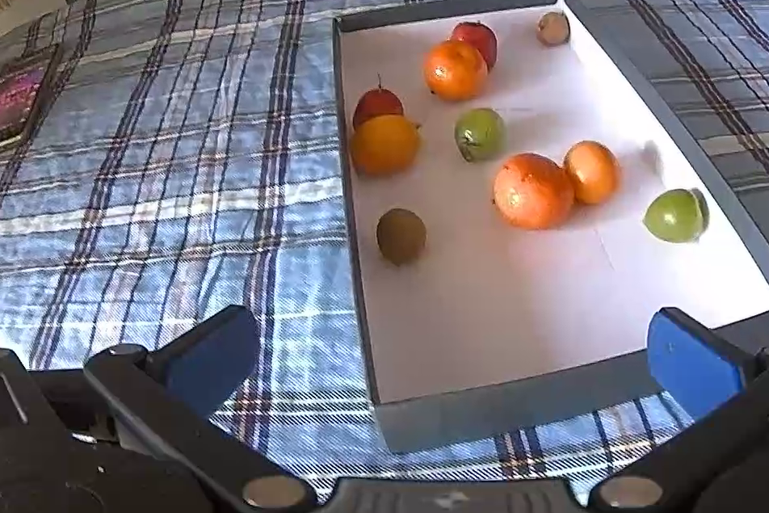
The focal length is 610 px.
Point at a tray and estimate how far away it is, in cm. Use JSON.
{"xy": [502, 330], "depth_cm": 26.1}
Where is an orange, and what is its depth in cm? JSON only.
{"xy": [529, 191], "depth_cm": 28.3}
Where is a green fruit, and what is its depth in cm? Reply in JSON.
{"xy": [678, 213], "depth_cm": 27.6}
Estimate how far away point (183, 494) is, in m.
0.054
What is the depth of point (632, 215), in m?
0.305
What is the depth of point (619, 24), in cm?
46.1
